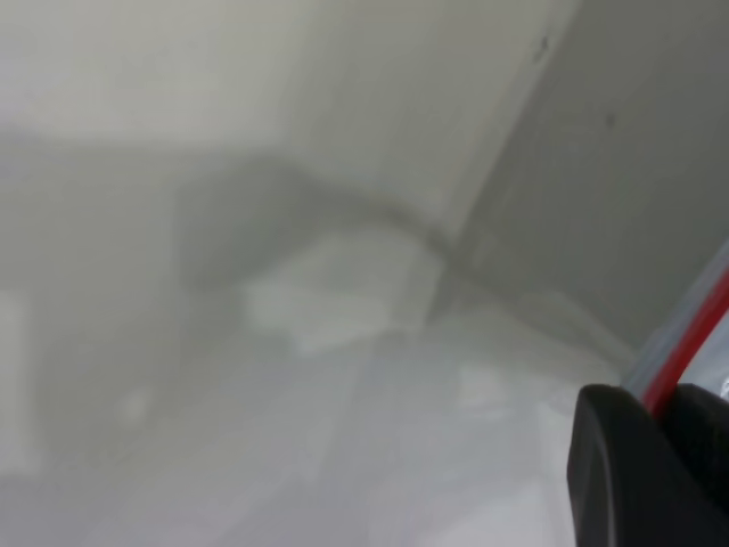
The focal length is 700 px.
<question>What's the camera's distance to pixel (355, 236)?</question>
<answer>About 183 millimetres.</answer>
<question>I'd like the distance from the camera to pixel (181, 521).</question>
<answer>About 177 millimetres.</answer>
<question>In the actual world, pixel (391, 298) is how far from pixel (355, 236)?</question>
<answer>About 19 millimetres.</answer>
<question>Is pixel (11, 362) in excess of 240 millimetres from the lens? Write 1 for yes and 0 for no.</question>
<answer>0</answer>
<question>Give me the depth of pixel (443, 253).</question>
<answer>About 191 millimetres.</answer>
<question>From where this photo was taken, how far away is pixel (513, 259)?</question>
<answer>About 196 millimetres.</answer>
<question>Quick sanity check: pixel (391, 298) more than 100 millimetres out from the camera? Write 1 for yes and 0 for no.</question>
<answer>1</answer>
